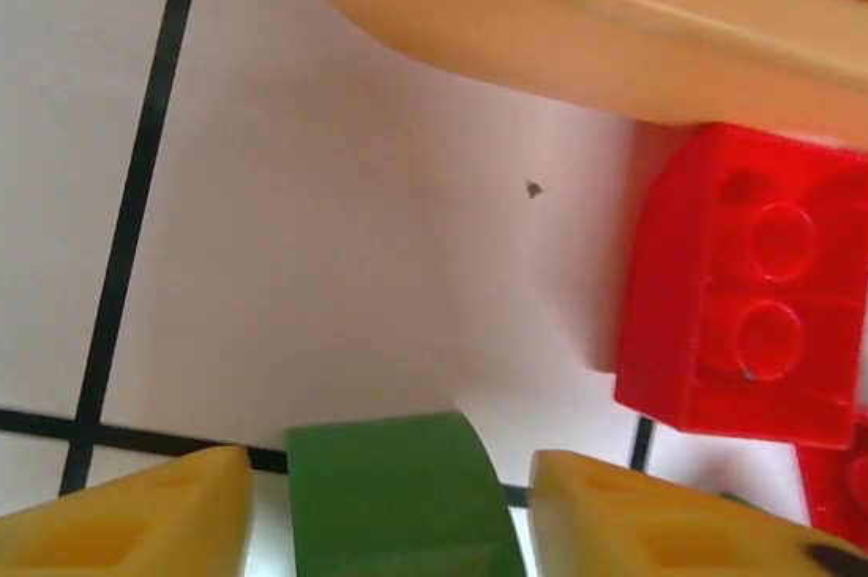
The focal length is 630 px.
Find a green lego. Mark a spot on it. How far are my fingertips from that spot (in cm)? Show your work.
Where the fingertips would meet: pixel (389, 479), depth ≈ 9.4 cm
Green lego: pixel (407, 525), depth ≈ 8.9 cm
Ahead = object depth − fingertip depth = 8.9 − 9.4 = -0.5 cm
Right of the fingertips ≈ 0.2 cm
Down from the fingertips ≈ 0.5 cm
Straight-line distance = √(ahead² + right² + down²) = √((-0.5)² + 0.2² + 0.5²) = 0.7 cm
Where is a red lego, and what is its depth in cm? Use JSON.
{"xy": [747, 289], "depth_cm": 9.7}
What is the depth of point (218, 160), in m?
0.104
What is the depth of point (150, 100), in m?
0.102
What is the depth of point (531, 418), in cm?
11.5
